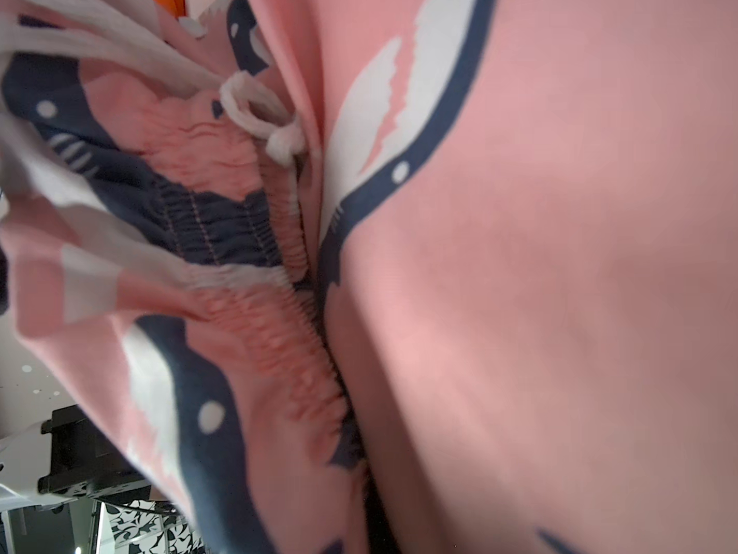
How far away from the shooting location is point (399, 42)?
0.06 m

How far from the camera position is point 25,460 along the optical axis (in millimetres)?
251

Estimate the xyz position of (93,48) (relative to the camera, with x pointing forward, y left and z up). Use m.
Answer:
(0.071, 0.059, 0.046)

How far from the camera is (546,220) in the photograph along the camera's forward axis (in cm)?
4.5

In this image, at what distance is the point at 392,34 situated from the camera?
0.06m

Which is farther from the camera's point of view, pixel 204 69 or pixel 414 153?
pixel 204 69

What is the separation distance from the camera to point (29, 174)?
60mm

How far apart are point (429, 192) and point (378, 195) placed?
0.01 metres

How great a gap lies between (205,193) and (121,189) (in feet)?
0.05

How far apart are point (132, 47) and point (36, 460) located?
0.34m

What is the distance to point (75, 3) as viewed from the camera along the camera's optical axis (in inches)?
2.74

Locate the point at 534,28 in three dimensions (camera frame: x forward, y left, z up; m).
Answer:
(0.044, -0.019, 0.027)

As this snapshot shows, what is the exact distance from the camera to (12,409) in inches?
21.51

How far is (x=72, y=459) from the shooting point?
264 mm

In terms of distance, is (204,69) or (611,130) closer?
(611,130)

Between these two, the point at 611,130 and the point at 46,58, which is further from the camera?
the point at 46,58

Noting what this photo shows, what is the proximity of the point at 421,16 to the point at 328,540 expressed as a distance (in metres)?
0.08

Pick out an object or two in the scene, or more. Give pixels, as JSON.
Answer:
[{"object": "gathered waistband", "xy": [248, 312]}]
